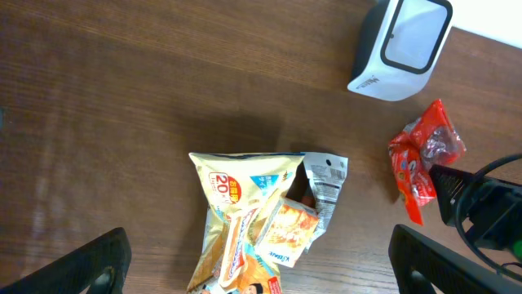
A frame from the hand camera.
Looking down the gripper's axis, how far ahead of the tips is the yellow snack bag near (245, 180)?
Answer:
0.169 m more.
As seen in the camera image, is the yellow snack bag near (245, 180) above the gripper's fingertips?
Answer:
Yep.
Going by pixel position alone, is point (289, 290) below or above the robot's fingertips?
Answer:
Point (289, 290) appears below the robot's fingertips in the photo.
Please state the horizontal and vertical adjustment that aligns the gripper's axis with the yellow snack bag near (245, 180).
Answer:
To line the gripper up with the yellow snack bag near (245, 180) in its own frame, it should move 0.017 m left and 0.084 m down.
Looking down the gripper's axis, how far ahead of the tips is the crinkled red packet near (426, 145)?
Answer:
0.251 m more.
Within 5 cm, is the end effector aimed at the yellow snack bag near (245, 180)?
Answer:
Nope
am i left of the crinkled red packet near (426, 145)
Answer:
Yep
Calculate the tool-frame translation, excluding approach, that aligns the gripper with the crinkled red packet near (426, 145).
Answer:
The gripper should go 0.223 m right and 0.082 m down.
